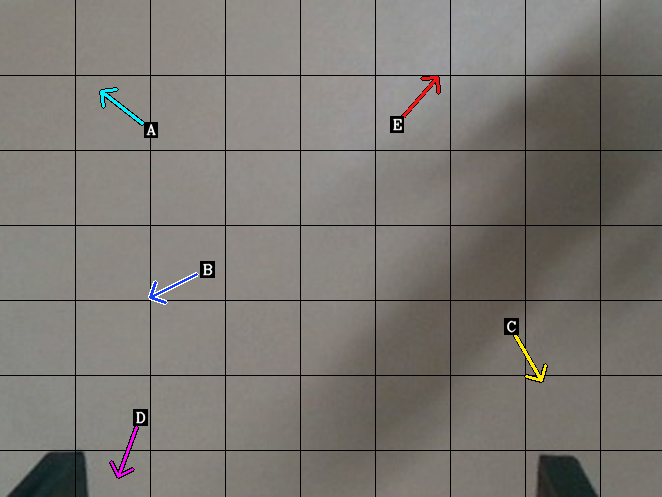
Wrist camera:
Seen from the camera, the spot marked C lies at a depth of 60.9 centimetres.
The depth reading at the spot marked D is 55.7 centimetres.
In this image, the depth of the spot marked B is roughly 56.8 centimetres.
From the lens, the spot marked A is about 57.3 centimetres away.
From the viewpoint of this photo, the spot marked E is 61.3 centimetres away.
